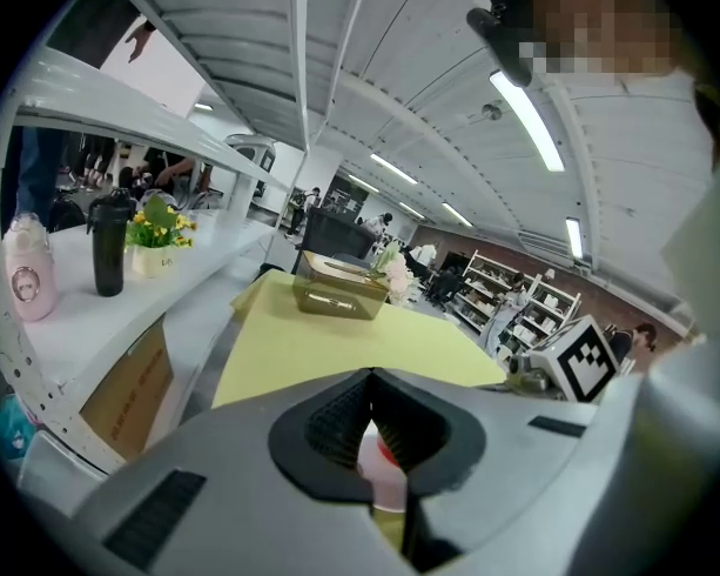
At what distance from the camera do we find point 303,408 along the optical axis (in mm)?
63

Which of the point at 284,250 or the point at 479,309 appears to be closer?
the point at 284,250

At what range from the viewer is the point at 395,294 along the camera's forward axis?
0.407 m

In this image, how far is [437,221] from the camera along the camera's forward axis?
193.20 inches

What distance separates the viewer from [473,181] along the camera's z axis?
2496mm

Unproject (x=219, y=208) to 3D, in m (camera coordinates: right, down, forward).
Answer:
(-1.459, -0.805, 1.469)

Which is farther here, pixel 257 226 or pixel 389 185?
pixel 389 185

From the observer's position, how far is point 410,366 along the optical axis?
0.350 meters

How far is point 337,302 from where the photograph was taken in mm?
382

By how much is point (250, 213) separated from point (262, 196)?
0.860m

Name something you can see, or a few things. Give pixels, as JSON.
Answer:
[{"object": "black bottle", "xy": [107, 243]}]

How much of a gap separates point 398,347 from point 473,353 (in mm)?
363

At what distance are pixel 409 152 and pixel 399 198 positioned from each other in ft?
5.233

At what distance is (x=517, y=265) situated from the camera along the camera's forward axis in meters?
3.583

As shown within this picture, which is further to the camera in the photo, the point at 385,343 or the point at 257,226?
the point at 257,226

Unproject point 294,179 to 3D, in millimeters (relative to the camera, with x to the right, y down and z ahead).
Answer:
(-658, -1071, 1537)

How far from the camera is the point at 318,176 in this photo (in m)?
4.572

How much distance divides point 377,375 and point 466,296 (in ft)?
17.435
